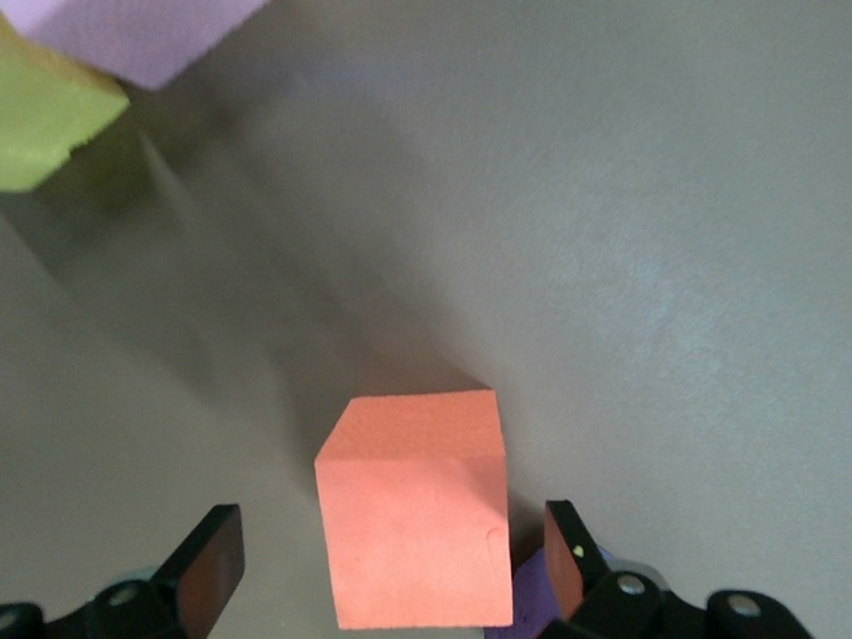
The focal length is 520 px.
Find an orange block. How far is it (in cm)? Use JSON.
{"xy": [409, 465], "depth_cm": 15.4}
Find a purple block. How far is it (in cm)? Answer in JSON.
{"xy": [143, 40], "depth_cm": 16.8}
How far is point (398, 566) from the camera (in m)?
0.159
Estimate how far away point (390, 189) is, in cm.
19.7
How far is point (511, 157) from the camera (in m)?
0.192
